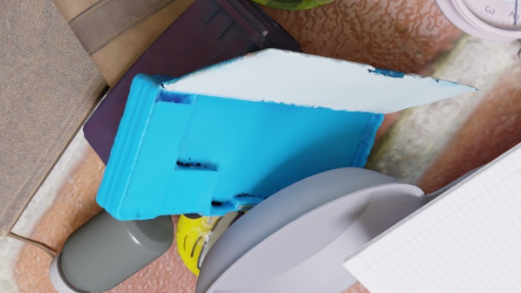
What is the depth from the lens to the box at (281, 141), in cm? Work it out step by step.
Edge pixels: (109, 158), (474, 88)
Real size across the line of sight ≈ 25.7 cm
Size in pixels = √((474 − 109)² + (158 − 88)²) = 372 px
Focal length ≈ 800 px
Distance = focal length × real size ÷ size in pixels = 800 × 25.7 ÷ 372 = 55.3 cm
